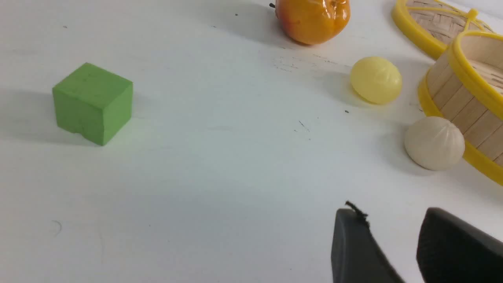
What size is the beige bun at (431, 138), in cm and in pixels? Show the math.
True size ≈ 5.0 cm
Endpoints: (420, 119), (448, 167)
Apparent size = √((448 - 420)² + (167 - 119)²) = 56 px
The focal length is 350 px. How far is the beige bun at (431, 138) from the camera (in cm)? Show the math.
Depth = focal length × true size / apparent size = 350 × 5.0 / 56 = 31.2 cm
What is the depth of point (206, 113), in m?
0.290
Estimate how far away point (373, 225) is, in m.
0.261
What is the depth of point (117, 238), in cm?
19.9
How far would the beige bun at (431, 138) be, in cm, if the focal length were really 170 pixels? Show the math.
Depth = focal length × true size / apparent size = 170 × 5.0 / 56 = 15.2 cm
